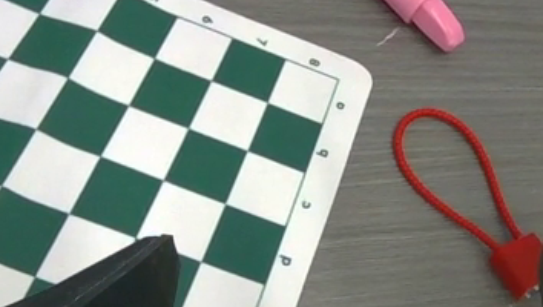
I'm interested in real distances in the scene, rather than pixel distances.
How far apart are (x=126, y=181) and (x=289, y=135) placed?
9.9 cm

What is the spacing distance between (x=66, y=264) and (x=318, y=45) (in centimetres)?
21.0

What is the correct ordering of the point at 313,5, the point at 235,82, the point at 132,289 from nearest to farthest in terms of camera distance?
1. the point at 132,289
2. the point at 235,82
3. the point at 313,5

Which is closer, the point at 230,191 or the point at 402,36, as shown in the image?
the point at 230,191

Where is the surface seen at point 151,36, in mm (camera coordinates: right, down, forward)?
(-73, -73, 432)

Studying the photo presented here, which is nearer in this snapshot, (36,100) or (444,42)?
(36,100)

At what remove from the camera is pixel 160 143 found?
0.398 m

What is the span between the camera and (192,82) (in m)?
0.420

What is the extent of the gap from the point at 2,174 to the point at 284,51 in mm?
183

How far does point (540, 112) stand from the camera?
454 mm

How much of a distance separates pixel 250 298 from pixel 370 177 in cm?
10.7

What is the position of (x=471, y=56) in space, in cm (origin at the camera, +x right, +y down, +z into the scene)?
(14.6, -7.1, 46.8)

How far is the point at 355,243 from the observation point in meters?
0.388

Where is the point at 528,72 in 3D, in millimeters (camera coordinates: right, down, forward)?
(190, -60, 470)

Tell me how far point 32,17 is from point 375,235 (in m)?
0.245

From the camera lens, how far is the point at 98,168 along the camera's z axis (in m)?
0.386

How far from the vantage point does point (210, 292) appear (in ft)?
1.188

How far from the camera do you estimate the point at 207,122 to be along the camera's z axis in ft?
1.343

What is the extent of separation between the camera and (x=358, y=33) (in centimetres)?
46.1

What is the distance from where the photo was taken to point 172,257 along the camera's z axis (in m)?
0.150

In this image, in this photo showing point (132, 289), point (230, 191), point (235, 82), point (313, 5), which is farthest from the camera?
point (313, 5)

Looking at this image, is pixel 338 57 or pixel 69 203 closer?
pixel 69 203

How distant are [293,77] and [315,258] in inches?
4.82
